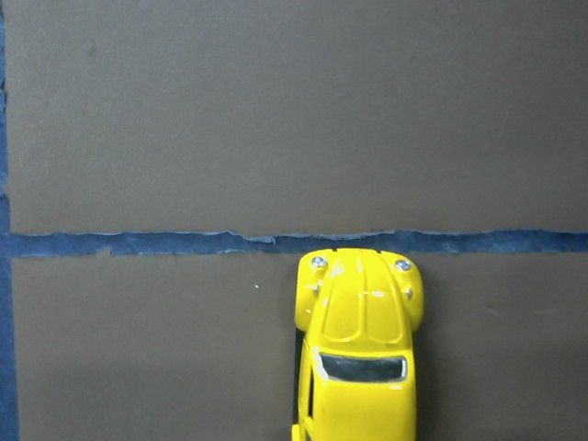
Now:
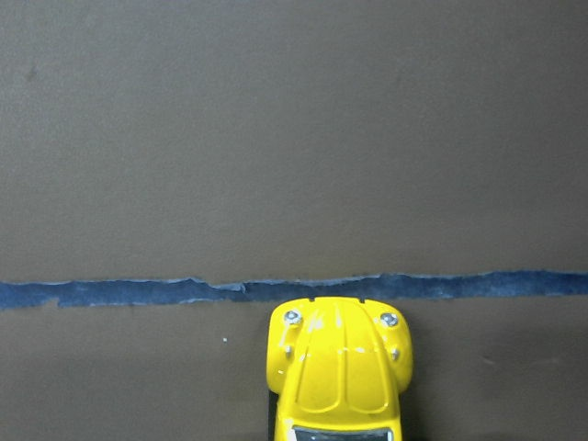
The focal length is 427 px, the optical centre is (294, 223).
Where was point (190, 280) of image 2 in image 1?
[227, 233]
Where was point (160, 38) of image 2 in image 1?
[204, 20]
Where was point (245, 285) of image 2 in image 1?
[275, 238]
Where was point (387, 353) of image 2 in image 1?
[401, 292]
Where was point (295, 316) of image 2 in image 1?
[321, 260]
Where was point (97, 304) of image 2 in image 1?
[145, 253]
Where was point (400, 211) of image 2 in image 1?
[412, 175]
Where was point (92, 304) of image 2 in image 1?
[140, 253]
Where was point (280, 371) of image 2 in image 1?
[307, 310]
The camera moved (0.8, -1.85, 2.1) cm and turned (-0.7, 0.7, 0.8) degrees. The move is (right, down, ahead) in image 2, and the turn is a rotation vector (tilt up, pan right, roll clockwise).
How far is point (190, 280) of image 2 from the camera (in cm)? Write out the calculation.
In image 1: (227, 233)
Lens distortion: small
With the camera's turn undone = (227, 233) rotated by (0.7, -0.7, -0.8) degrees = (222, 229)
Parallax in y = 229 - 280 = -51 px
Pixels from centre = 229 - 223 = 6 px
Depth = (focal length * move down - pixels from centre * move ahead) / parallax = (427 * (-1.85) - 6 * 2.1) / (-51) = (-789.95 - 12.6) / (-51) = -802.55 / (-51) = 15.7 cm
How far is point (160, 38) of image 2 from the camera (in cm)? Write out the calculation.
In image 1: (204, 20)
Lens distortion: small
With the camera's turn undone = (204, 20) rotated by (0.7, -0.7, -0.8) degrees = (195, 14)
Parallax in x = 195 - 160 = 35 px
Pixels from centre = 195 - 294 = -99 px
Depth = (focal length * move right - pixels from centre * move ahead) / parallax = (427 * 0.8 - (-99) * 2.1) / 35 = (341.6 - (-207.9)) / 35 = 549.5 / 35 = 15.7 cm
